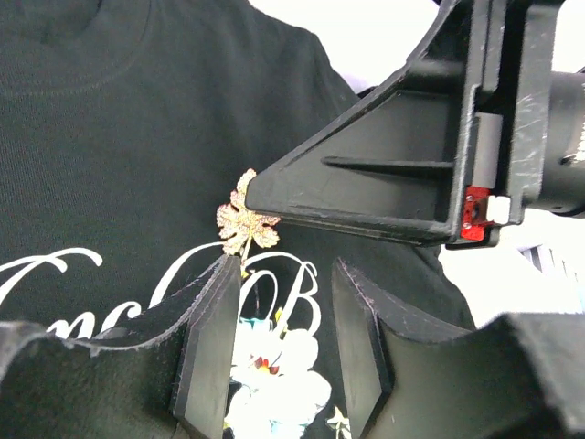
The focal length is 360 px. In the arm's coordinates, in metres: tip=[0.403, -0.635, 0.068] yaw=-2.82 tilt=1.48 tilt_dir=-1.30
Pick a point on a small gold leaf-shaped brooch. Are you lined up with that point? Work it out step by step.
Small gold leaf-shaped brooch: at (242, 226)
Going straight down, the gripper lands at: (253, 288)
Gap right in the picture ≈ -0.009 m
Gap up in the picture ≈ 0.030 m
Picture right, in the arm's axes = (cos(yaw), sin(yaw)) = (cos(-2.82), sin(-2.82)) = (-0.949, -0.316)
Picture up, in the arm's axes = (-sin(yaw), cos(yaw)) = (0.316, -0.949)
Move = gap right × picture right + gap up × picture up = -0.009 × (-0.949, -0.316) + 0.030 × (0.316, -0.949) = (0.018, -0.026) m
Goal = tip + move = (0.403, -0.635) + (0.018, -0.026) = (0.421, -0.661) m
Length of the move = √(0.018² + (-0.026)²) = 0.032 m
Lined up (within 0.02 m)? 0.032 ≥ 0.02, so no
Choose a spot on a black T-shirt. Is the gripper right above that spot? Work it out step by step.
Black T-shirt: at (141, 105)
Going straight down, the gripper lands at: (253, 288)
Gap right in the picture ≈ -0.070 m
Gap up in the picture ≈ 0.077 m
Picture right, in the arm's axes = (cos(yaw), sin(yaw)) = (cos(-2.82), sin(-2.82)) = (-0.949, -0.316)
Picture up, in the arm's axes = (-sin(yaw), cos(yaw)) = (0.316, -0.949)
Move = gap right × picture right + gap up × picture up = -0.070 × (-0.949, -0.316) + 0.077 × (0.316, -0.949) = (0.091, -0.051) m
Goal = tip + move = (0.403, -0.635) + (0.091, -0.051) = (0.494, -0.686) m
Length of the move = √(0.091² + (-0.051)²) = 0.104 m
Lined up (within 0.02 m)? 0.104 ≥ 0.02, so no
